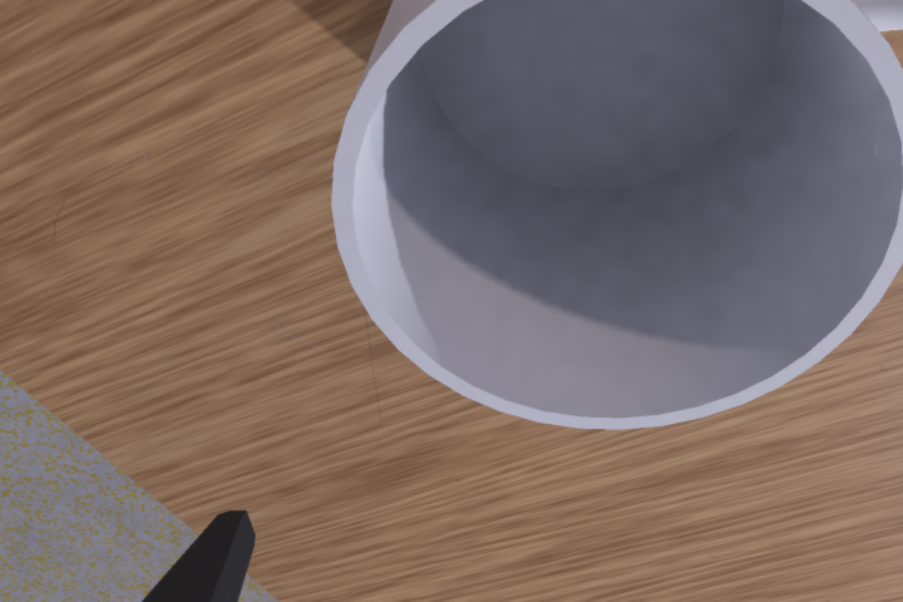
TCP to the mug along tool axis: 106 millimetres
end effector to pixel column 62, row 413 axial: 118 millimetres
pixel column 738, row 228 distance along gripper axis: 75 millimetres
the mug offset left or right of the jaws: Right: 17 millimetres
